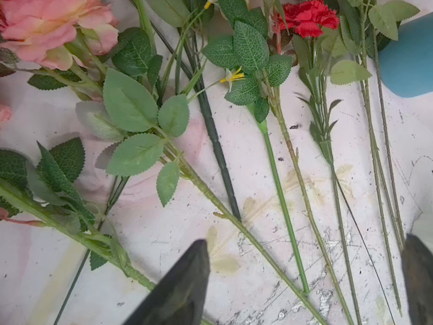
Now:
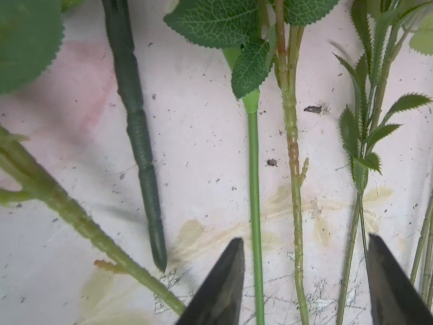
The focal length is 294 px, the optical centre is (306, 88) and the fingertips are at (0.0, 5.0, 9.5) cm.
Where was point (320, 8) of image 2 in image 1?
[283, 76]
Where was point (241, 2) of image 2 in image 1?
[251, 83]
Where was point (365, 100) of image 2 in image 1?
[318, 115]
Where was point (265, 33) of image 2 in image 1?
[263, 94]
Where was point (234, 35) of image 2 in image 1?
[251, 97]
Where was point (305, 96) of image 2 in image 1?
[288, 121]
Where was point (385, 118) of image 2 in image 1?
[331, 121]
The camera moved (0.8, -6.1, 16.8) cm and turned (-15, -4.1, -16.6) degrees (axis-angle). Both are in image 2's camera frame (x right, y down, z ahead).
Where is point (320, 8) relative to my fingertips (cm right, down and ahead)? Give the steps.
Match in image 1: (283, 76)
Lens distortion: small, but non-square pixels can throw off triangulation
Estimated depth ≈ 12.8 cm
Right of the camera ≈ 0.6 cm
Down from the camera ≈ -3.3 cm
Offset = (right, down, depth) - fingertips = (0.6, -3.3, 12.8) - (0.0, 5.0, 9.5) = (0.6, -8.3, 3.3) cm
Between the fingers? no
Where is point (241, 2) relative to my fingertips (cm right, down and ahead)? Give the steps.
Match in image 1: (251, 83)
Lens distortion: small
Corrected for the turn = (251, 83) rotated by (15, 4.1, 16.6) degrees = (286, -8)
Parallax in x = 286 - 241 = 45 px
Pixels from centre = 286 - 306 = -20 px
Depth = (focal length · move right - pixels from centre · move ahead) / parallax = (294 · 0.8 - (-20) · 16.8) / 45 = (235.2 - (-336)) / 45 = 571.2 / 45 = 12.7 cm
Right of the camera ≈ -2.8 cm
Down from the camera ≈ -3.5 cm
Offset = (right, down, depth) - fingertips = (-2.8, -3.5, 12.7) - (0.0, 5.0, 9.5) = (-2.8, -8.5, 3.2) cm
Between the fingers? no
